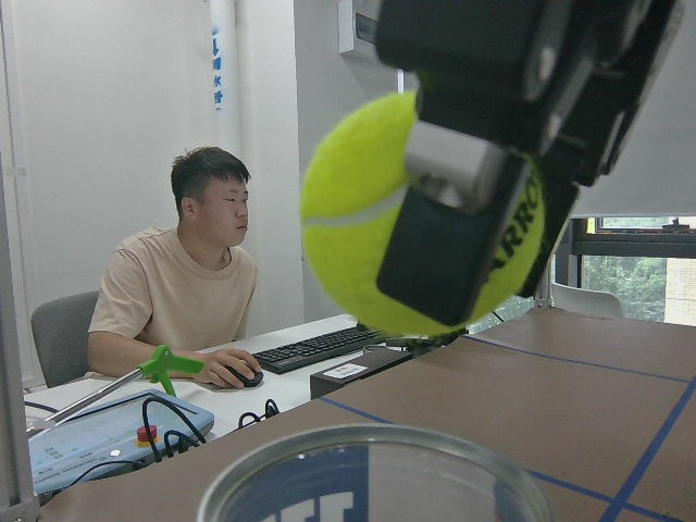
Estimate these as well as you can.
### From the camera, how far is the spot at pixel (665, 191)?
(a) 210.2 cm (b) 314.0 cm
(a) 210.2 cm

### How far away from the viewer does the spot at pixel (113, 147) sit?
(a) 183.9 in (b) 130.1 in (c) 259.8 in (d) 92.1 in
(d) 92.1 in

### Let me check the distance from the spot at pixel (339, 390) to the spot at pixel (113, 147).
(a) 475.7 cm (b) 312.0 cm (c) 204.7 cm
(c) 204.7 cm

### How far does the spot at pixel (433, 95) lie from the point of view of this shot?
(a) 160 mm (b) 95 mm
(b) 95 mm

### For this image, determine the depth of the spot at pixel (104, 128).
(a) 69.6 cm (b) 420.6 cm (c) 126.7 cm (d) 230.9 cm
(d) 230.9 cm

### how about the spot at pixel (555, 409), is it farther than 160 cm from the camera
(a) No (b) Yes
(a) No

